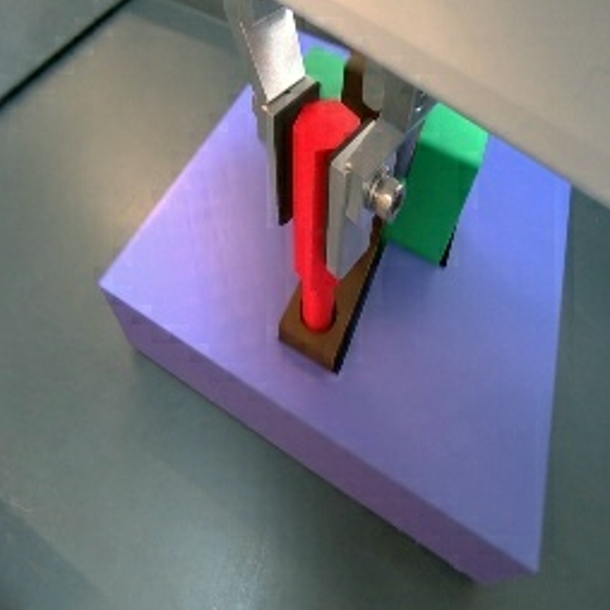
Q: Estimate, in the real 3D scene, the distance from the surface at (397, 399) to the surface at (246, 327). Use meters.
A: 0.08
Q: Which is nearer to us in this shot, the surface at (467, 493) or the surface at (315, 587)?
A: surface at (467, 493)
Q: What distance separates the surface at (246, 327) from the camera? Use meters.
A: 0.19
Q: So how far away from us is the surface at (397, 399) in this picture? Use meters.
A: 0.18
